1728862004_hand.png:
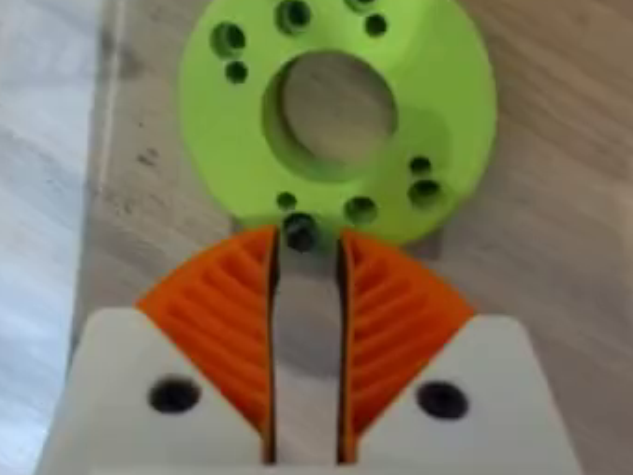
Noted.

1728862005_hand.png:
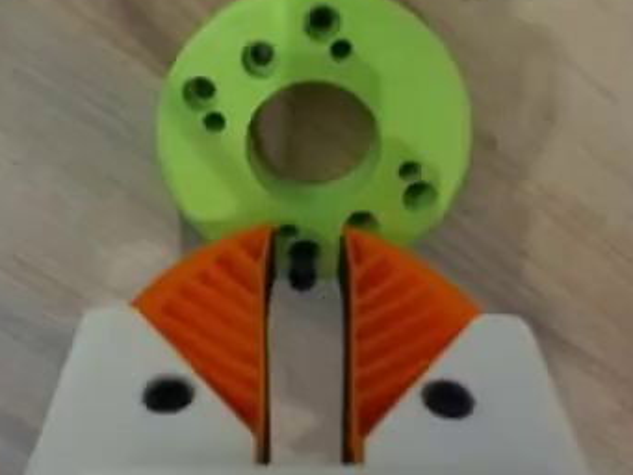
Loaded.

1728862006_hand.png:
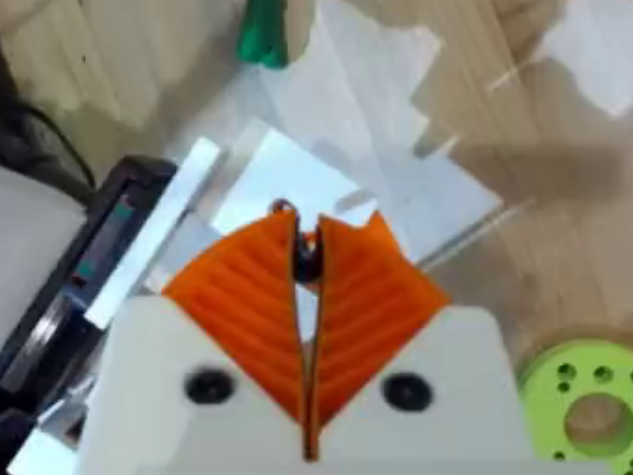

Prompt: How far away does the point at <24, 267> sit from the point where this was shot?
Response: The camera is 21.4 centimeters from the point at <24, 267>.

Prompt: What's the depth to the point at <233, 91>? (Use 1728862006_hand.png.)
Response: About 41.4 centimeters from the camera.

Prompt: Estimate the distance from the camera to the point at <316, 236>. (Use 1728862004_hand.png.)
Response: About 20.0 centimeters.

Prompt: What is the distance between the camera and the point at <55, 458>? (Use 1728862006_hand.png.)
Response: Roughly 24.4 centimeters from the viewpoint.

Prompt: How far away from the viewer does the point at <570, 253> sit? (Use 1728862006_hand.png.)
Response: 40.2 centimeters from the camera.

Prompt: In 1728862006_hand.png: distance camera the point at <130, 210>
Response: I'd estimate 22.1 centimeters.

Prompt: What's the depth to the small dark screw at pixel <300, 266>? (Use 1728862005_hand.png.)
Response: The camera is 20.9 centimeters from the small dark screw at pixel <300, 266>.

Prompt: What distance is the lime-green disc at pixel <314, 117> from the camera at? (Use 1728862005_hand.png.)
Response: The depth is 20.7 centimeters.

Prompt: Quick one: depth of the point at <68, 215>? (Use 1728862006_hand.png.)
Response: Looks like 21.9 centimeters.

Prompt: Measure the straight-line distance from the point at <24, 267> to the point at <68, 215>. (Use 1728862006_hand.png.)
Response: Roughly 2.1 centimeters.

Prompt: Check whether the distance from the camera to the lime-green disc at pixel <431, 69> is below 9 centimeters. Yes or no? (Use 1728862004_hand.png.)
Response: no

